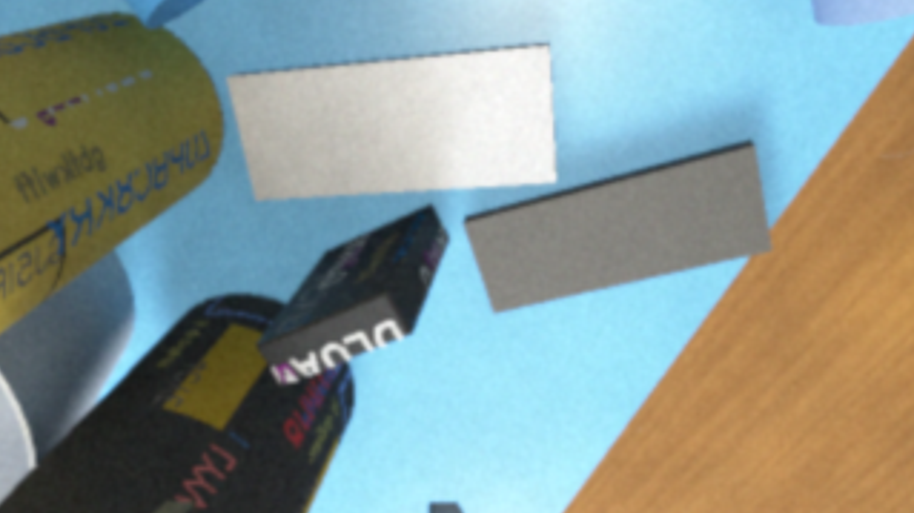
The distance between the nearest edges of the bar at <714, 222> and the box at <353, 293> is 6 mm.
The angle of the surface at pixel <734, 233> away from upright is 90 degrees.
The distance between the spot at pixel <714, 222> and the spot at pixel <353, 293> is 98 mm.
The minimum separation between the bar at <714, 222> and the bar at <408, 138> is 5 mm.
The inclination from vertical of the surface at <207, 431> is 0 degrees.
